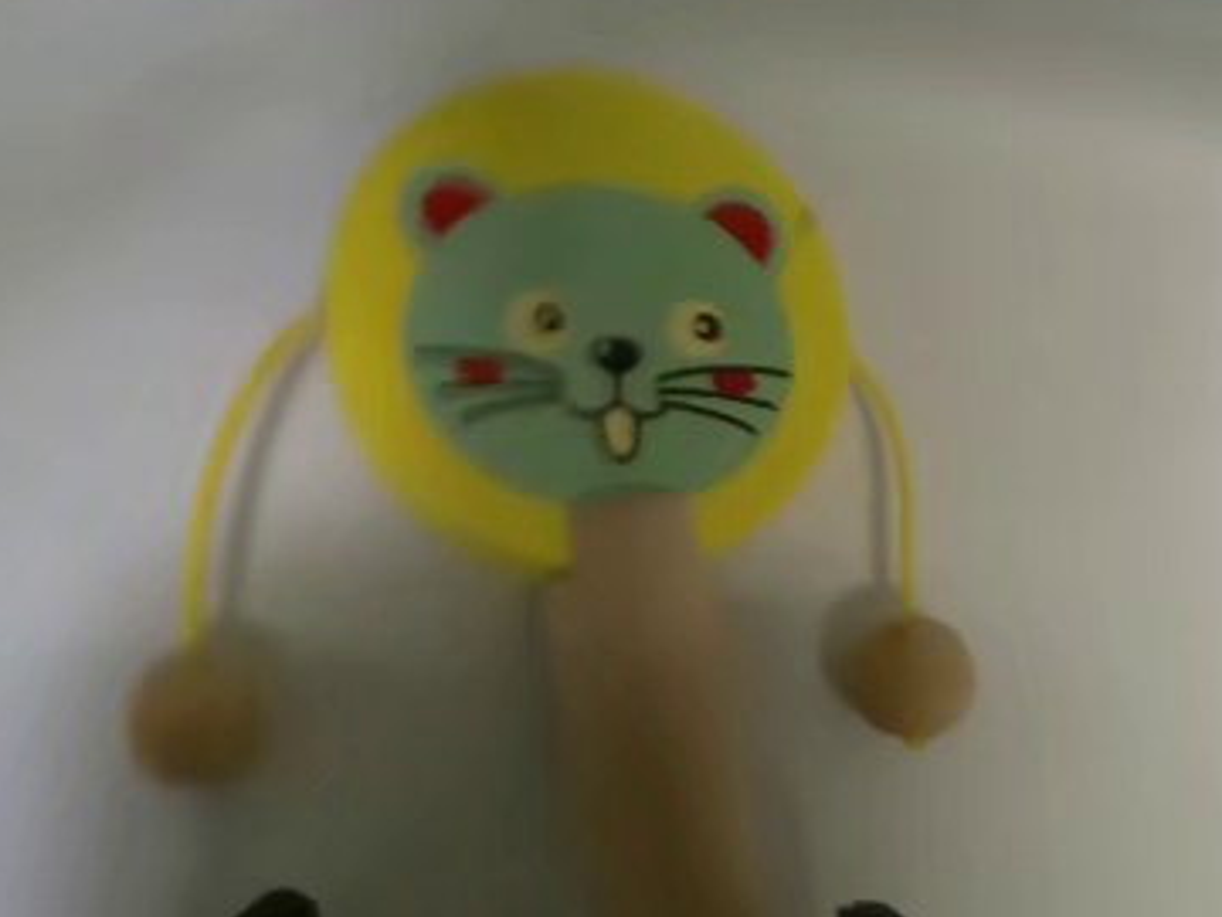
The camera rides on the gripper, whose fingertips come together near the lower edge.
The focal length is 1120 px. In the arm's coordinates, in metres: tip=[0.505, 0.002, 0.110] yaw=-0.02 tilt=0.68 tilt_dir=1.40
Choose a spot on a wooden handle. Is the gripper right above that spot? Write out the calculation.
Wooden handle: at (656, 796)
Going straight down, the gripper lands at: (567, 904)
Gap right in the picture ~ 0.008 m
Gap up in the picture ~ 0.011 m
Picture right, in the arm's axes = (cos(yaw), sin(yaw)) = (cos(-0.02), sin(-0.02)) = (1.000, -0.020)
Picture up, in the arm's axes = (-sin(yaw), cos(yaw)) = (0.020, 1.000)
Move = gap right * picture right + gap up * picture up = 0.008 * (1.000, -0.020) + 0.011 * (0.020, 1.000) = (0.008, 0.011) m
New position = tip + move = (0.505, 0.002) + (0.008, 0.011) = (0.513, 0.013) m
Length of the move = sqrt(0.008**2 + 0.011**2) = 0.014 m
Lined up (within 0.02 m)? 0.014 < 0.02, so yes
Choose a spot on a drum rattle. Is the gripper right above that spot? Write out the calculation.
Drum rattle: at (602, 334)
Going straight down, the gripper lands at: (567, 904)
Gap right in the picture ~ 0.002 m
Gap up in the picture ~ 0.055 m
Picture right, in the arm's axes = (cos(yaw), sin(yaw)) = (cos(-0.02), sin(-0.02)) = (1.000, -0.020)
Picture up, in the arm's axes = (-sin(yaw), cos(yaw)) = (0.020, 1.000)
Move = gap right * picture right + gap up * picture up = 0.002 * (1.000, -0.020) + 0.055 * (0.020, 1.000) = (0.003, 0.055) m
New position = tip + move = (0.505, 0.002) + (0.003, 0.055) = (0.508, 0.057) m
Length of the move = sqrt(0.003**2 + 0.055**2) = 0.055 m
Lined up (within 0.02 m)? 0.055 >= 0.02, so no
